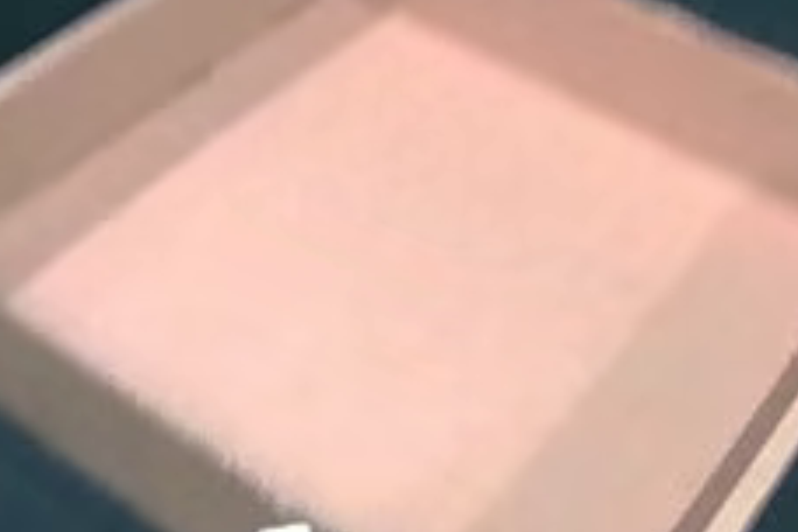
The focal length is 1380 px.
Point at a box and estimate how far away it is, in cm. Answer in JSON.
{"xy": [386, 232], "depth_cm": 36.8}
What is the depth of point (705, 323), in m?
0.350
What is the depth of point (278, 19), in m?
0.437
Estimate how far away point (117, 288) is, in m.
0.348
